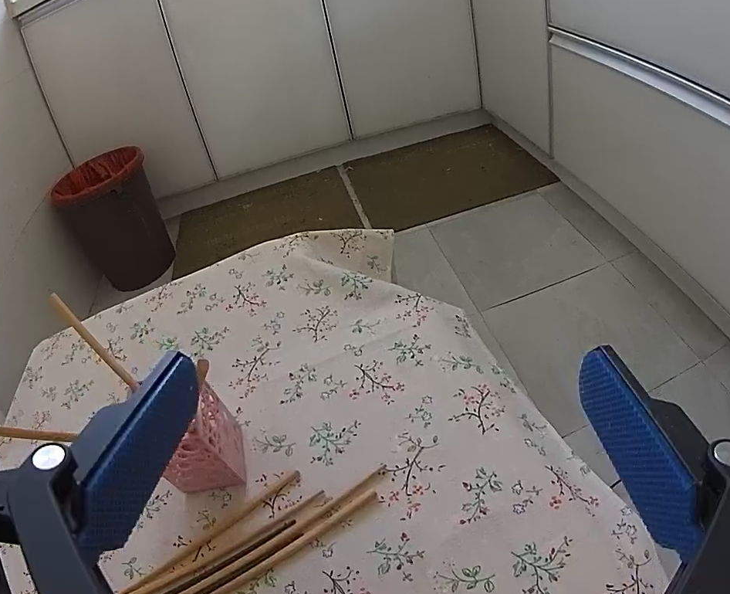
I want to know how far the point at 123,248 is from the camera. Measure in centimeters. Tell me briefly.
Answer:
The depth of the point at 123,248 is 103.6 cm.
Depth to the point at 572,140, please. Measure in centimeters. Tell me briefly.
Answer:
Seen from the camera, the point at 572,140 lies at a depth of 90.2 cm.
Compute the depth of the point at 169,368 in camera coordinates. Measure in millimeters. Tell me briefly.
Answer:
The distance between the lens and the point at 169,368 is 102 mm.
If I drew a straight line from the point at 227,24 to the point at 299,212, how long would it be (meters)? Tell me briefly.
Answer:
Between the point at 227,24 and the point at 299,212, the distance is 0.523 m.
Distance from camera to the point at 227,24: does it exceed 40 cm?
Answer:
Yes
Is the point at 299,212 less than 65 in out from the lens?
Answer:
Yes
